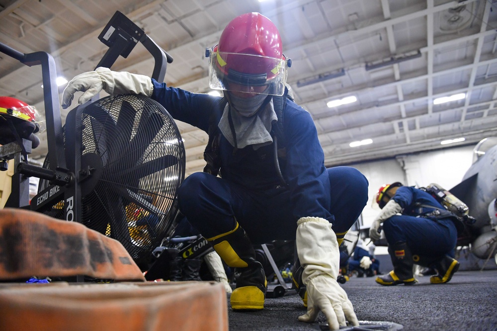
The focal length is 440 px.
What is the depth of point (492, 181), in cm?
424.4
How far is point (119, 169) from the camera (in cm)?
147.2
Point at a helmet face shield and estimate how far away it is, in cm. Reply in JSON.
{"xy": [246, 73], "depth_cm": 155.5}
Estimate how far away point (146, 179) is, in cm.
146.6
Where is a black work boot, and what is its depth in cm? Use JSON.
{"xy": [243, 269], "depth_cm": 161.0}
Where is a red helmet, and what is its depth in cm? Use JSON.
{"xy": [248, 57], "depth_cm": 155.3}
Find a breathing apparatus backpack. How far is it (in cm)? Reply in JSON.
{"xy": [451, 204], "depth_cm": 352.5}
